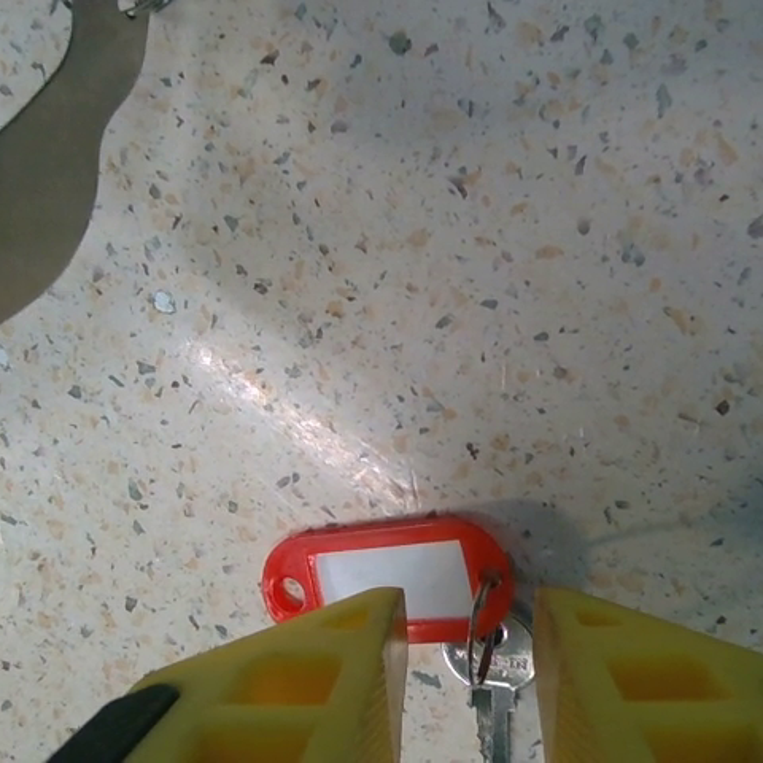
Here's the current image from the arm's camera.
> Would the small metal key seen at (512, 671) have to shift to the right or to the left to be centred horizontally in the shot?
Left.
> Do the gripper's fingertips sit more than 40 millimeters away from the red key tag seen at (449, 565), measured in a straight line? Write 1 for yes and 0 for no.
0
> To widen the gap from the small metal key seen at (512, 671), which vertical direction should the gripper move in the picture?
Up.
